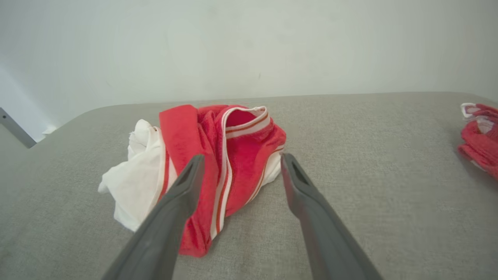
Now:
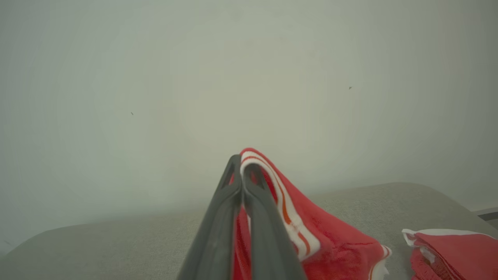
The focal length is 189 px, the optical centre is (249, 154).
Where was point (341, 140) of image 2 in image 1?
[404, 39]
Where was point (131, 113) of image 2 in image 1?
out of view
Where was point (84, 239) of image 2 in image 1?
[134, 110]
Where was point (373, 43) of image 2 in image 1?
out of view
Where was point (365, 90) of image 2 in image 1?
out of view
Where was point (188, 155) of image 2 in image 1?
[229, 43]
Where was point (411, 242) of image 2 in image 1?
[470, 115]
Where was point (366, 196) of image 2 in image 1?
[419, 95]
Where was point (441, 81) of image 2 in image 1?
out of view
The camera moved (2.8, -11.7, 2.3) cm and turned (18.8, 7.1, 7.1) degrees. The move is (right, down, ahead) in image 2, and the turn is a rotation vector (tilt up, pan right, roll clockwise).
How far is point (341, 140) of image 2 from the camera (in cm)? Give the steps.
Match in image 1: (404, 39)
Lens distortion: too large to triangulate
Estimated depth ≈ 51.9 cm
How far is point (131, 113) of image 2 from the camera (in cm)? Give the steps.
Match in image 1: out of view, so can't triangulate
Estimated depth ≈ 52.2 cm
